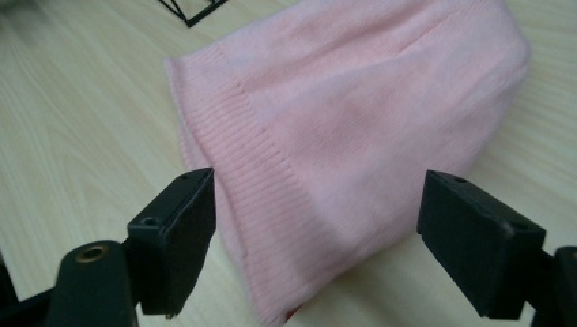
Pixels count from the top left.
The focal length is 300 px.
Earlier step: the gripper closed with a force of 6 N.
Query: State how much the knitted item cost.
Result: Can't tell from the photo
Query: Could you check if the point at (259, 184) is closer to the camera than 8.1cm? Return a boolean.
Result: false
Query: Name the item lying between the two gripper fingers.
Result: A pink knitted item
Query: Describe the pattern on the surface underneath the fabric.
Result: It has a pale wood-grain pattern.
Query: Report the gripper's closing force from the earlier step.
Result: 6 N
